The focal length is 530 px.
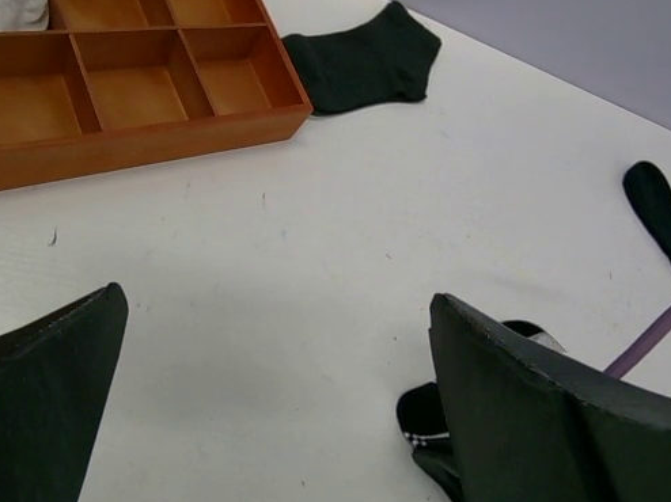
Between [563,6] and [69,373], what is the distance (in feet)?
2.342

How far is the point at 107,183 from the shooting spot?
0.380 m

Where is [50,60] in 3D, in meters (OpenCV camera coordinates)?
(-0.209, -0.141, 0.372)

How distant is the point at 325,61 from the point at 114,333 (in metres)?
0.449

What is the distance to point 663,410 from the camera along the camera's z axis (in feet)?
0.250

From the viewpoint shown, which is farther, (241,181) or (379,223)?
(379,223)

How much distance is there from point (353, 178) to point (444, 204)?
0.107 meters

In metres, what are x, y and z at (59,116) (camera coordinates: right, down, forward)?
(-0.205, -0.100, 0.377)

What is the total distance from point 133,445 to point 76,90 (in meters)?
0.251

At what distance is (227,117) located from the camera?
402 mm

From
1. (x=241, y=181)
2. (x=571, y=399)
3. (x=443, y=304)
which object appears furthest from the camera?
(x=241, y=181)

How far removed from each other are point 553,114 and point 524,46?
9.7cm

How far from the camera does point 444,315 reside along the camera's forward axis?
13.7 cm

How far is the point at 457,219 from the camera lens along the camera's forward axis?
0.549 metres

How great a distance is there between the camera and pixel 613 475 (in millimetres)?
67

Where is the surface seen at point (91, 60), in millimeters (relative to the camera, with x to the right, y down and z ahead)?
(-188, -148, 393)

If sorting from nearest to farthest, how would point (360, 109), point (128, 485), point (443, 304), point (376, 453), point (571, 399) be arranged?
point (571, 399) → point (443, 304) → point (128, 485) → point (376, 453) → point (360, 109)

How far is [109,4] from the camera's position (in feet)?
1.427

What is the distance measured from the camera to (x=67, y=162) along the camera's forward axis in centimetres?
34.8

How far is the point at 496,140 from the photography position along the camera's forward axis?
2.081 feet

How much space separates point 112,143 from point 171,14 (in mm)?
136

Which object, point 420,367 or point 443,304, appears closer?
point 443,304
